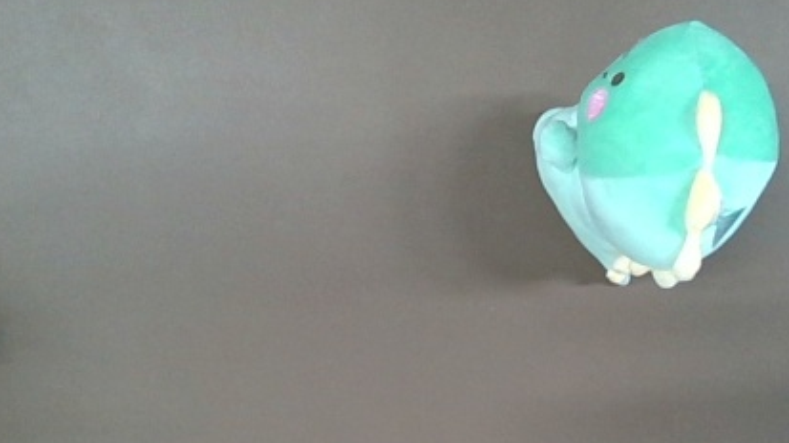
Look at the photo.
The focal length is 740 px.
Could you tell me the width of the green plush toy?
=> 10.6 centimeters
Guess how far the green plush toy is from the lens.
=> 36.9 centimeters
